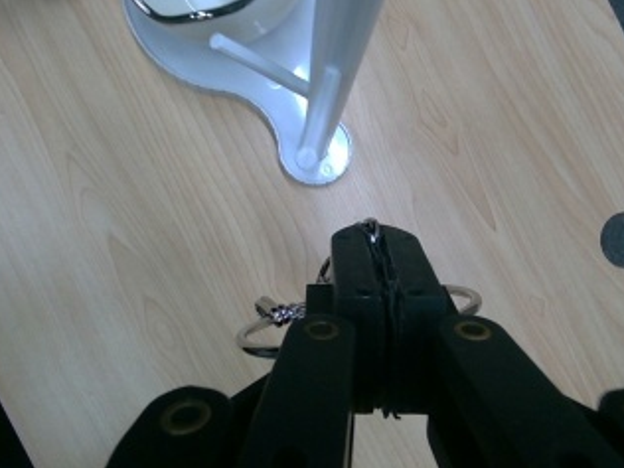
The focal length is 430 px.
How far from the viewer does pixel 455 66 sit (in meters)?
0.356

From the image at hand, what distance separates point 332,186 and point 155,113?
5.97 inches

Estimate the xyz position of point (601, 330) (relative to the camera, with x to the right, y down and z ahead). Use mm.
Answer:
(251, 84, 359)

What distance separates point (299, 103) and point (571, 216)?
25.1cm

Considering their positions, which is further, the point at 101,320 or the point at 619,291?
the point at 619,291

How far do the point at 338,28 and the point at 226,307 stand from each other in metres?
0.255

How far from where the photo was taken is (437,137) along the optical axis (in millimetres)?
354

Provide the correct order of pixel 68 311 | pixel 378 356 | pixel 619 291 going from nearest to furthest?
pixel 378 356 < pixel 68 311 < pixel 619 291

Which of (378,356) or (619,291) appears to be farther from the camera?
(619,291)

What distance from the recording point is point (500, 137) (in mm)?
357

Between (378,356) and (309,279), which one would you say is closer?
(378,356)

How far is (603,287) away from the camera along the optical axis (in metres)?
0.359

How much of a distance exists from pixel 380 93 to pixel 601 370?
0.999 feet

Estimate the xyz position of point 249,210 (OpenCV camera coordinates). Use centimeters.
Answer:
(-4.9, -1.9, 34.5)

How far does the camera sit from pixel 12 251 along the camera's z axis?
1.102ft

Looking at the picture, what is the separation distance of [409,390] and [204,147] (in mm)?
300

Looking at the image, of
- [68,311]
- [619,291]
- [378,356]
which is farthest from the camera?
[619,291]

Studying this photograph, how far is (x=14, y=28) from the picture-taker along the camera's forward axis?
340 mm

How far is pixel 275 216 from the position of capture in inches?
13.63

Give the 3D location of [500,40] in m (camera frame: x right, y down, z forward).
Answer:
(0.162, -0.167, 0.359)

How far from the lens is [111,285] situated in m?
0.339

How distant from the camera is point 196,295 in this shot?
34.1 cm
